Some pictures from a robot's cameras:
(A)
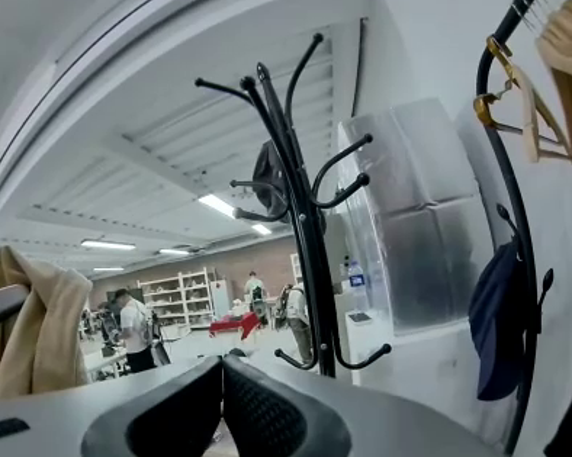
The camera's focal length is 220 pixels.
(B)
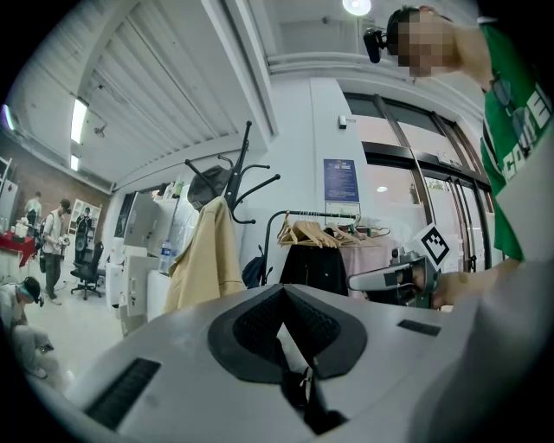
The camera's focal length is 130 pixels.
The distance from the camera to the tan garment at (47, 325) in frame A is twelve centimetres.
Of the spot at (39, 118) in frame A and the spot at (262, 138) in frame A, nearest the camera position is the spot at (39, 118) in frame A.
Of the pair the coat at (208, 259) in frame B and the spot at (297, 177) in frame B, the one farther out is the spot at (297, 177) in frame B.
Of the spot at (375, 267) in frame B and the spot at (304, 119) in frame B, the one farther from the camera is the spot at (304, 119) in frame B.
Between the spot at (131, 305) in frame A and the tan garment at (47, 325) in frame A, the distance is two hundred sixty-nine centimetres.
